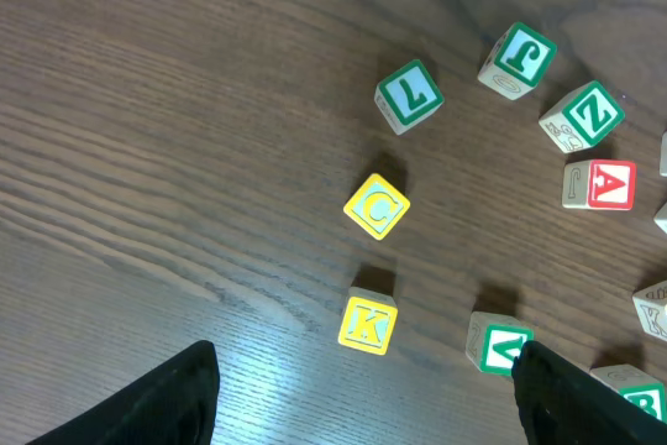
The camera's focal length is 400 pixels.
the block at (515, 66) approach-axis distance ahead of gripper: 18.6 cm
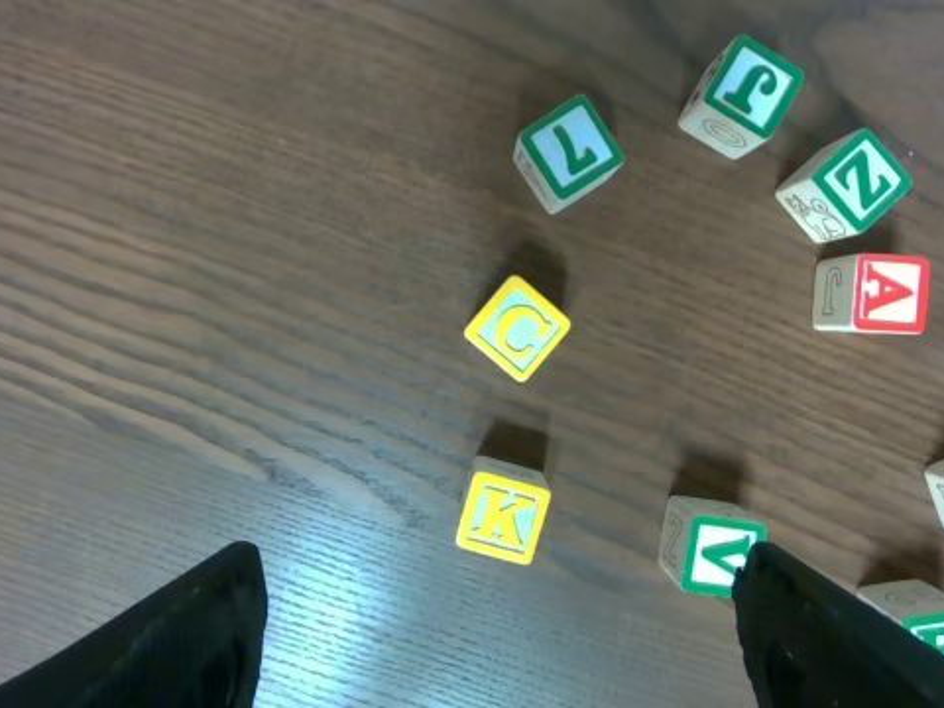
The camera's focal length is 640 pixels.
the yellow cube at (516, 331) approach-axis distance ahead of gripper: 14.8 cm
